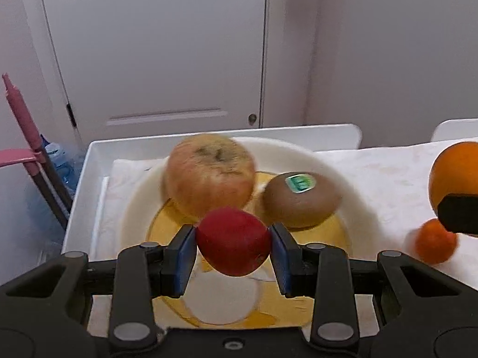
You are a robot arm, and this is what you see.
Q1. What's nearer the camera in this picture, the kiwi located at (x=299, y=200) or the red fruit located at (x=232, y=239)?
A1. red fruit

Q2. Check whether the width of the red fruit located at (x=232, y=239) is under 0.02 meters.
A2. nope

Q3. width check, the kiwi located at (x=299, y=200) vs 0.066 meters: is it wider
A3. nope

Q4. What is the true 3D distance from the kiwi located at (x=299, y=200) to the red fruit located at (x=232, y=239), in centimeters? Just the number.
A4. 13.0

